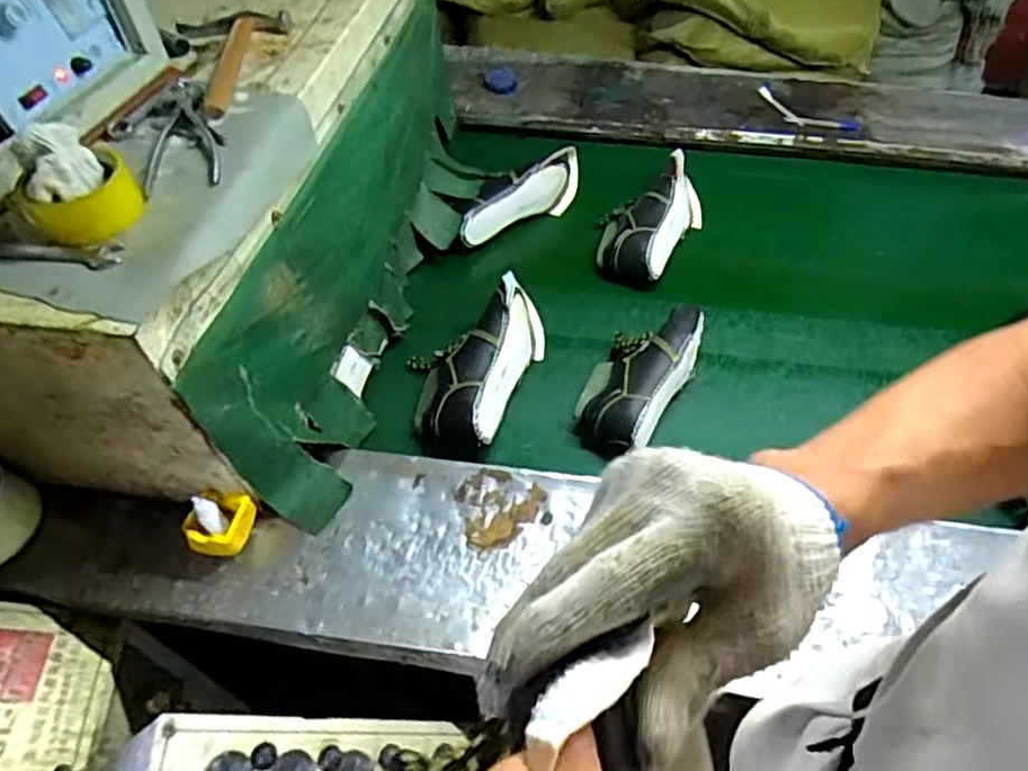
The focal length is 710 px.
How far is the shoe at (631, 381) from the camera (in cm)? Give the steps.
Edge pixels: (687, 304), (590, 452)
Physical size across the line of sight ≈ 25.7 cm
Apparent size = √((687 - 590)² + (452 - 304)²) = 177 px
Depth = focal length · physical size / apparent size = 710 · 25.7 / 177 = 103.1 cm
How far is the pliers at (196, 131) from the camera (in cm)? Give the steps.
Edge pixels: (193, 83), (146, 197)
Physical size across the line of sight ≈ 13.6 cm
Apparent size = √((193 - 146)² + (197 - 83)²) = 123 px
Depth = focal length · physical size / apparent size = 710 · 13.6 / 123 = 78.5 cm
